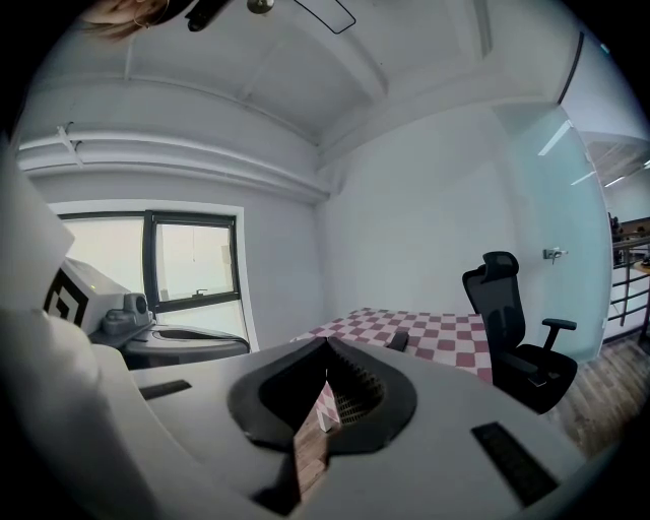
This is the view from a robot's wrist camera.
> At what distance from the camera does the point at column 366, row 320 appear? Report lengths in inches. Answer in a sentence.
Relative to the camera, the point at column 366, row 320 sits at a depth of 34.8 inches.
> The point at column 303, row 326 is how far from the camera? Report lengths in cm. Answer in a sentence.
From the lens, the point at column 303, row 326 is about 183.0 centimetres away.
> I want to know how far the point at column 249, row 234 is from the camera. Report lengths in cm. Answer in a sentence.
Measured from the camera, the point at column 249, row 234 is 143.9 centimetres away.
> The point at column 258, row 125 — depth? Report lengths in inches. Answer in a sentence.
From where the picture was taken, the point at column 258, row 125 is about 57.9 inches away.
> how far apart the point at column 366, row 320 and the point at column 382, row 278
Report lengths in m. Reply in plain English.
Straight-line distance, the point at column 366, row 320 to the point at column 382, row 278: 0.780 metres.
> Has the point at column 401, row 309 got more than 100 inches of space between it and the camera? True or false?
false
